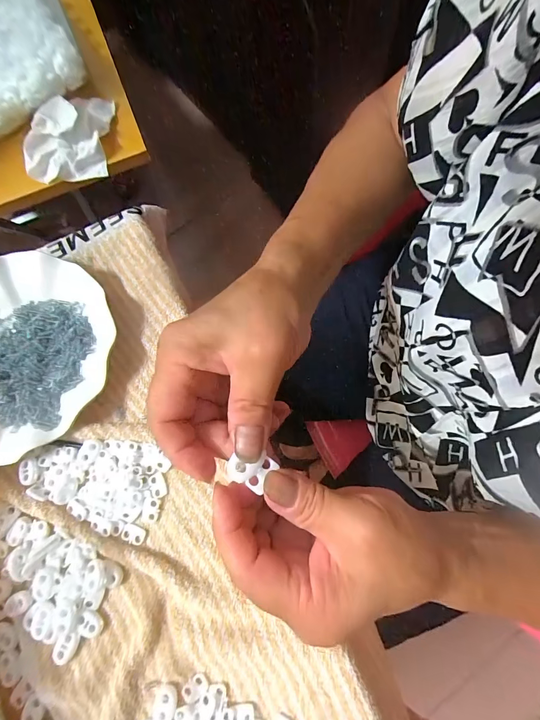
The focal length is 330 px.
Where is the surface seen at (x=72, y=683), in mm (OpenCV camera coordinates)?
(-142, 233, 239)

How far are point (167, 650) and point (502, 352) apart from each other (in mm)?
300

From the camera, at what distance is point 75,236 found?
0.347 metres

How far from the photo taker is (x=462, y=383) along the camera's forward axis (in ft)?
0.687

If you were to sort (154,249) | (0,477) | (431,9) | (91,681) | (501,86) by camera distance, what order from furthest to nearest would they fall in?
(154,249) > (0,477) > (91,681) > (431,9) > (501,86)

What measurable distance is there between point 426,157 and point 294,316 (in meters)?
0.155

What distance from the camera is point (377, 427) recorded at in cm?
33.9

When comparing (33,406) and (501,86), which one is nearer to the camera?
(501,86)

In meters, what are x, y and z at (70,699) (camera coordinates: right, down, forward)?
(-0.142, 0.241, 0.236)

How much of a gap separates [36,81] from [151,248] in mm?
244

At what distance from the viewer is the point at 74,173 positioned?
1.227 feet

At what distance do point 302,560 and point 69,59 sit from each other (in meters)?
0.532

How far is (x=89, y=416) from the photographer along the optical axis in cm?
28.8

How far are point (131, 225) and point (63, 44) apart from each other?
0.223 m

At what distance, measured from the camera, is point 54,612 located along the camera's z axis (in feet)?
0.808

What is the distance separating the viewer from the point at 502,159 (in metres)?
0.157

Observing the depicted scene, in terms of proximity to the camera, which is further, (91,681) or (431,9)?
(91,681)

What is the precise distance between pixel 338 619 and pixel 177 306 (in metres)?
0.266

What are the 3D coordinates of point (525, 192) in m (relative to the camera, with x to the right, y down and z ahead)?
(0.118, -0.078, 0.154)

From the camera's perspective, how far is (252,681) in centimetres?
23.5

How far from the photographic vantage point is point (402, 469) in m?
0.325

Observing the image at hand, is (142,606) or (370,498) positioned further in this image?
(142,606)

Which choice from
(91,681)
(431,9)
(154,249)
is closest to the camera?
(431,9)
